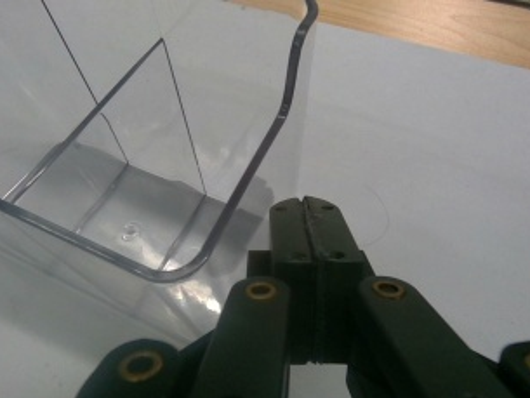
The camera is 14.7 centimeters above the table.
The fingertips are 4.7 centimeters off the table.
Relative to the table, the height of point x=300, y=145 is 0.0 centimeters.
